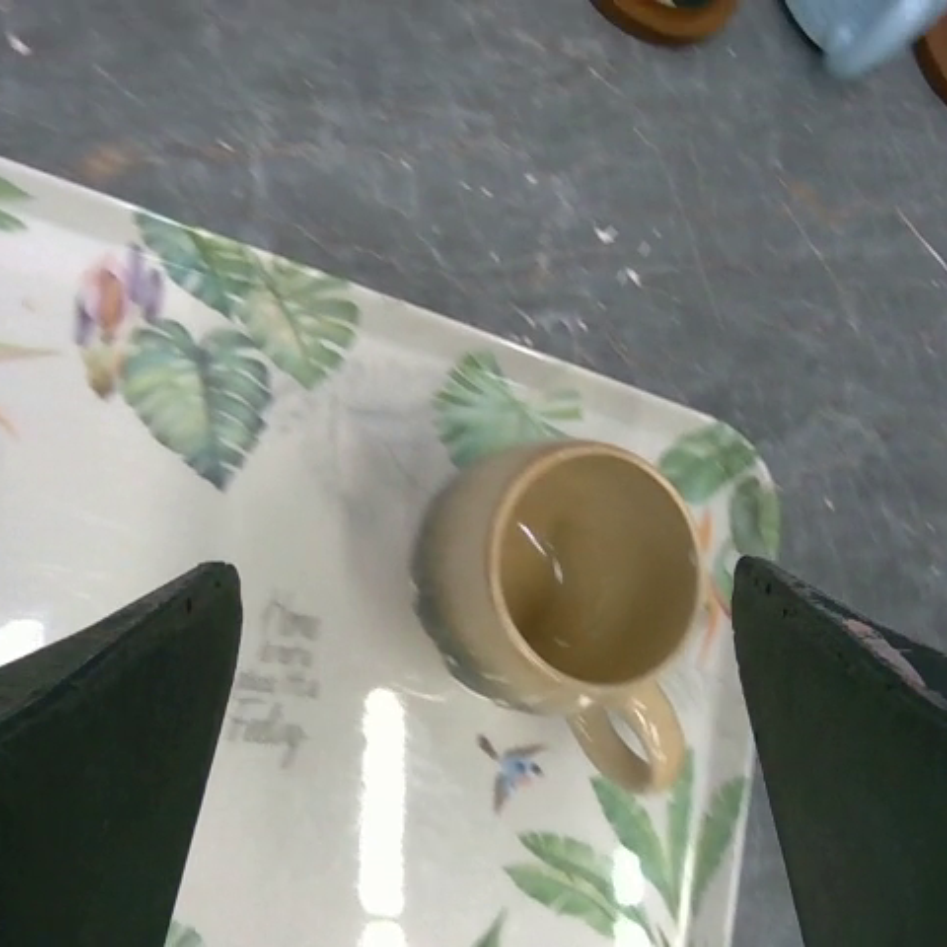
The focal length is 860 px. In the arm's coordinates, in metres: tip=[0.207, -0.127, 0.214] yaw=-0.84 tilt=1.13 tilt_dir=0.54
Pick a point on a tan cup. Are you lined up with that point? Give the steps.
Tan cup: at (557, 557)
Spot straight below the gripper: (295, 628)
Offset right in the image ≈ 0.108 m
Offset up in the image ≈ 0.031 m
Image right, in the arm's axes = (cos(yaw), sin(yaw)) = (cos(-0.84), sin(-0.84)) = (0.667, -0.745)
Image up, in the arm's axes = (-sin(yaw), cos(yaw)) = (0.745, 0.667)
Move = offset right * image right + offset up * image up = 0.108 * (0.667, -0.745) + 0.031 * (0.745, 0.667) = (0.095, -0.060) m
New position = tip + move = (0.207, -0.127) + (0.095, -0.060) = (0.302, -0.187) m
Length of the move = sqrt(0.095^2 + (-0.060)^2) = 0.112 m
Lined up (within 0.02 m)? 0.112 >= 0.02, so no
